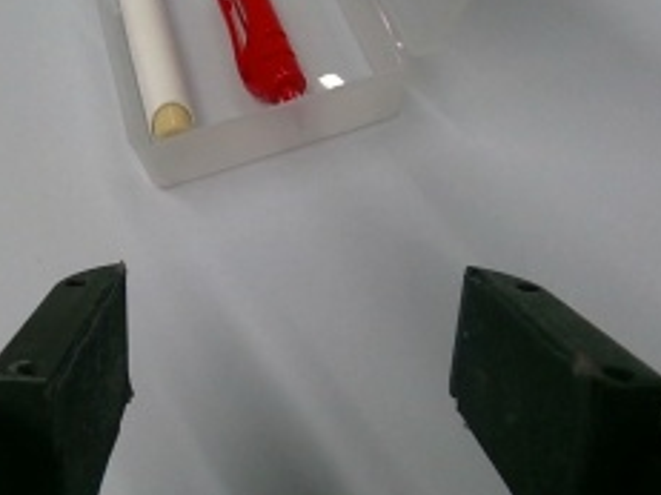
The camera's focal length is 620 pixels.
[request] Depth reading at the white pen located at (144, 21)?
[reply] The depth is 18.1 cm.
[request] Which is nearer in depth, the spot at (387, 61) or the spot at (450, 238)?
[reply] Closer: the spot at (450, 238)
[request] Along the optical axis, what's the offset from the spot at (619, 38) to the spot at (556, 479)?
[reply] My estimate is -10.5 cm.
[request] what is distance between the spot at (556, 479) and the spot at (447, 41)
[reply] roughly 13.7 cm
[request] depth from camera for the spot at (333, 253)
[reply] 15.6 cm or so.
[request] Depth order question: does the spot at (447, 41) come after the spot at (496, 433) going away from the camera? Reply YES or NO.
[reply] YES
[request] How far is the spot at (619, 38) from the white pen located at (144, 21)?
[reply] That's roughly 13.2 cm.
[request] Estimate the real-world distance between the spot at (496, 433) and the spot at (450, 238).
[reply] Approximately 7.2 cm.
